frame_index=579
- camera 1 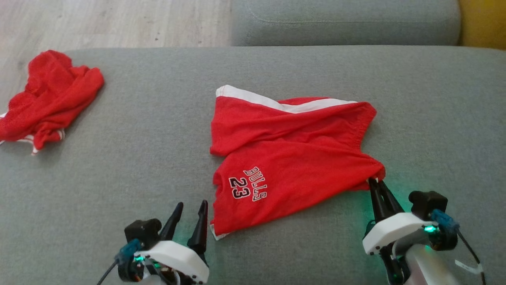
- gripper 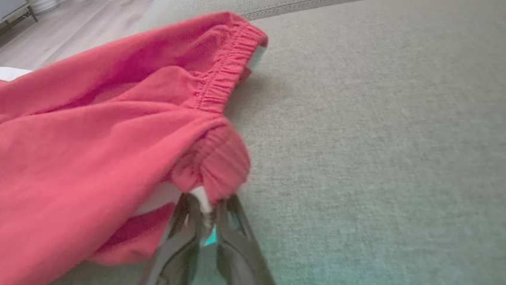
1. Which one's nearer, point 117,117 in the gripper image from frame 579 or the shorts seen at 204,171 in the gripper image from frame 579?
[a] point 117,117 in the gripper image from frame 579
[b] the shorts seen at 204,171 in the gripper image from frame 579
[b]
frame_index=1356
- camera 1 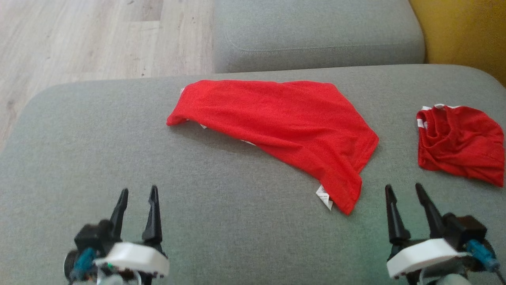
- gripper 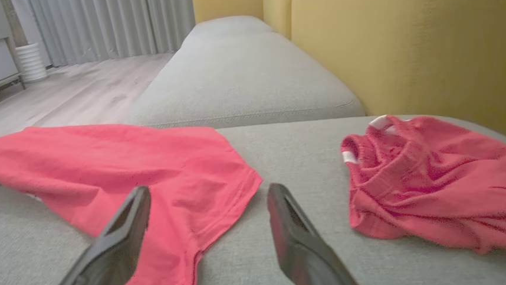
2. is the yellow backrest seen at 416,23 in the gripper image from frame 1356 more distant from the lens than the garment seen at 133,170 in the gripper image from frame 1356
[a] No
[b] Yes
[b]
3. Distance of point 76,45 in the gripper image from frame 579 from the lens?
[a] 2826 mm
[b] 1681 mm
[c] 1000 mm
[b]
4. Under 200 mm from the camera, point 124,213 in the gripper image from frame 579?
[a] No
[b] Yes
[b]
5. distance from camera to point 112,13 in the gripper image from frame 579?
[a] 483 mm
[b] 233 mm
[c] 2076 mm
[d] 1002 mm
[c]
